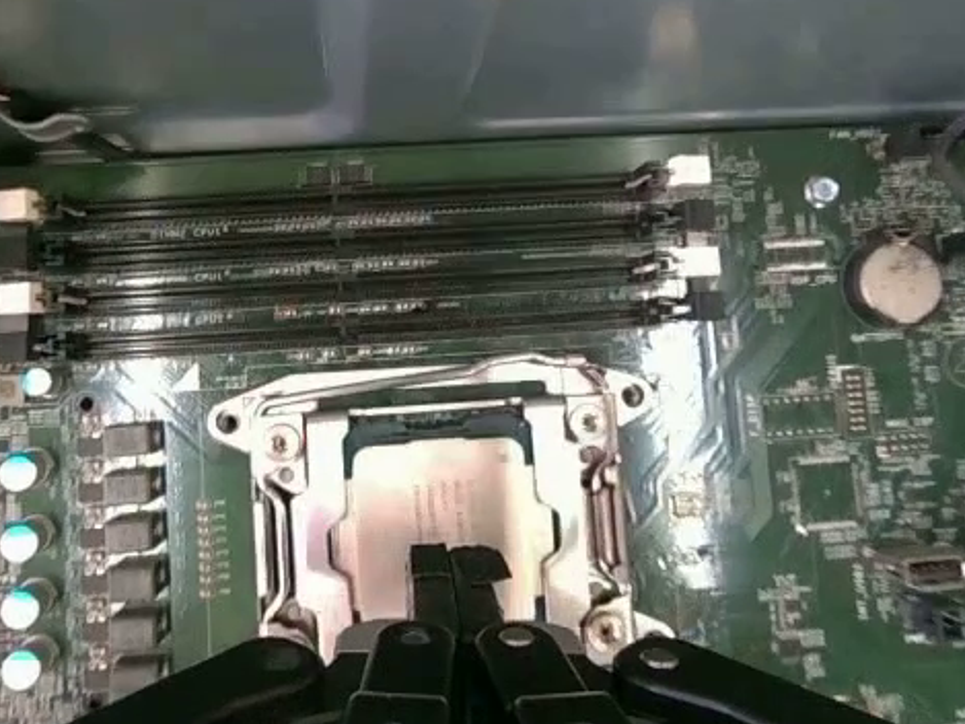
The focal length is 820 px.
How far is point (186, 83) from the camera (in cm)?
16.1
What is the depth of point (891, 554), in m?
0.185
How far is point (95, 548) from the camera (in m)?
0.182
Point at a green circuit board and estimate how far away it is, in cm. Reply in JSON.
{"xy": [819, 439], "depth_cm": 19.3}
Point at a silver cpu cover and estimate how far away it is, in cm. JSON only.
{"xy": [344, 507], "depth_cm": 17.9}
